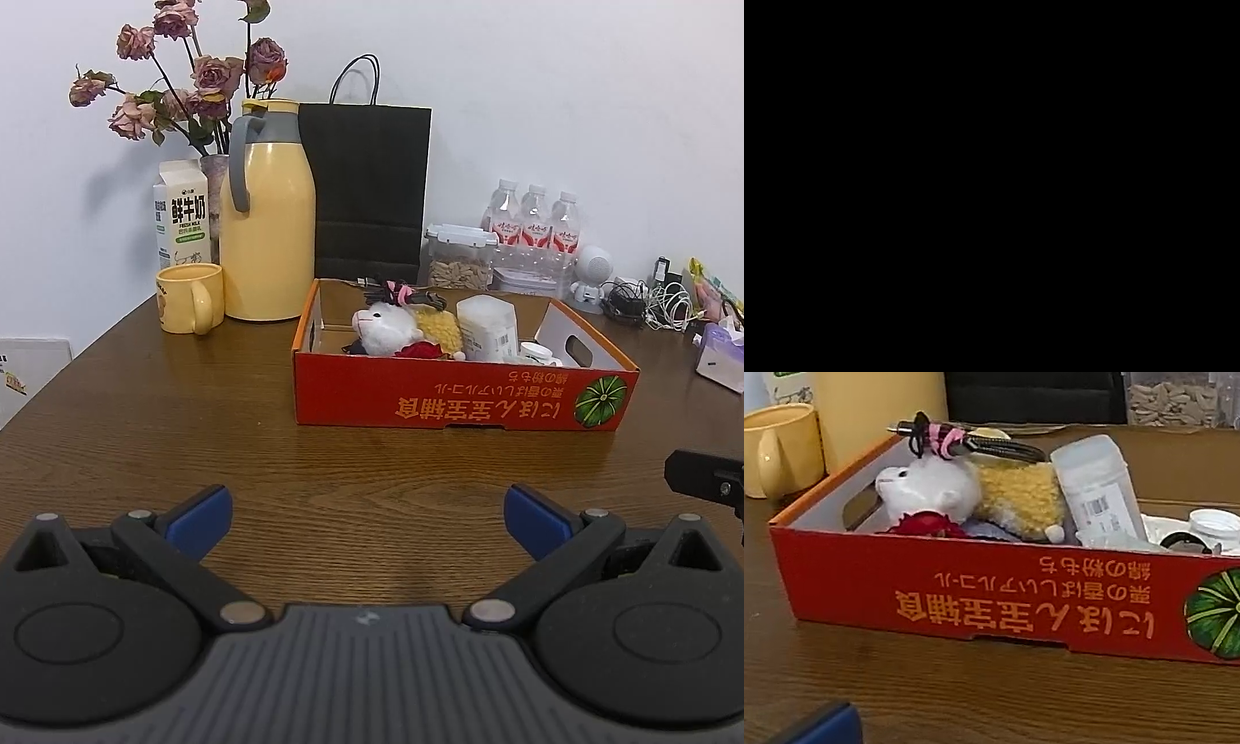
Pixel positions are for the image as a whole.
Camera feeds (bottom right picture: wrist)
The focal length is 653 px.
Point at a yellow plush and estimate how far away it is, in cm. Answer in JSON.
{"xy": [1018, 487], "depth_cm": 44.1}
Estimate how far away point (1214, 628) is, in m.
0.342
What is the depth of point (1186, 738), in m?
0.307
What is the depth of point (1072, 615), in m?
0.357
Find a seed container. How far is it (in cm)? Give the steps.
Position in the image: (1176, 374)
Edges: (1123, 380), (1232, 373)
Size in pixels = √((1232 - 1123)² + (380 - 373)²) = 109 px
Actual size ≈ 11.2 cm
Depth = focal length · actual size / size in pixels = 653 · 11.2 / 109 = 67.1 cm
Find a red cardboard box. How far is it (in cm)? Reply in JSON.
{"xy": [1040, 606], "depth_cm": 35.7}
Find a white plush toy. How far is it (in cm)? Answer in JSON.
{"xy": [931, 483], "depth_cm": 40.7}
